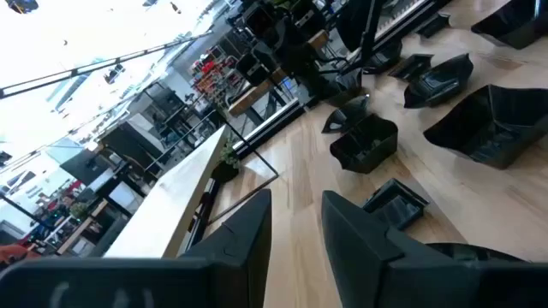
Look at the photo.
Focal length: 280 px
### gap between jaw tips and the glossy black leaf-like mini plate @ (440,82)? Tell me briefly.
410 millimetres from the fingertips.

